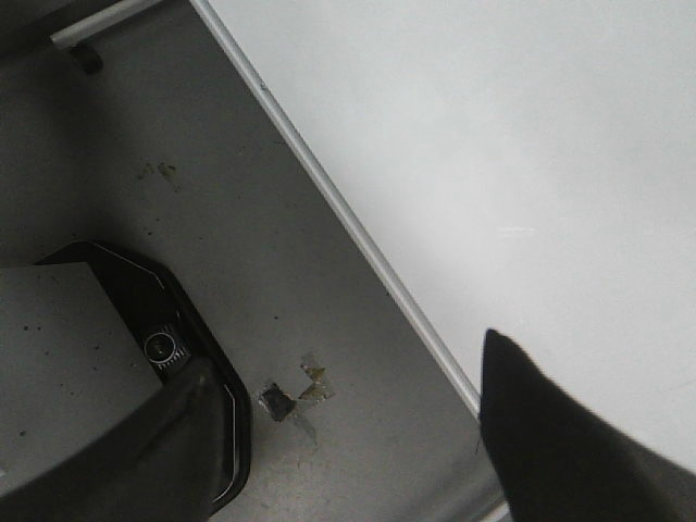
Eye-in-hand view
Input: I need to know: is the black-rimmed grey block seen at (98, 359) nearer the camera than the tabletop seen at (272, 326) is?
Output: yes
Input: Guess how far the point at (148, 112) is from the lens.
Output: 101.5 centimetres, roughly.
Input: Quick one: depth of the point at (121, 247)?
Output: Around 95.7 centimetres.
